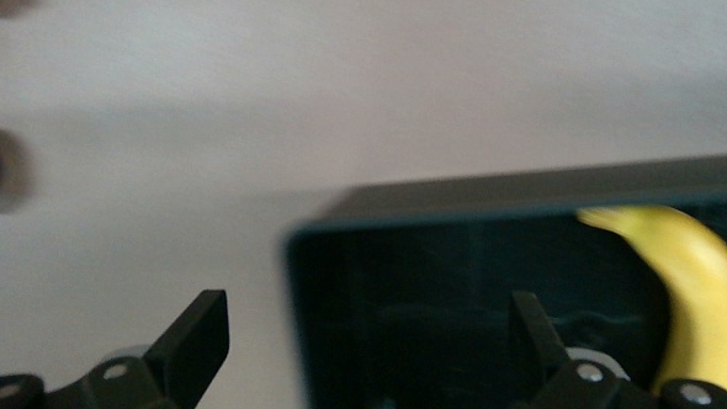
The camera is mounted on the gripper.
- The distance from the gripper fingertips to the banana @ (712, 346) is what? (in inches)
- 8.8 in, roughly.
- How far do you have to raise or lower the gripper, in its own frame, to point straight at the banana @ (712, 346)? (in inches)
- You'd move 2.6 in down.
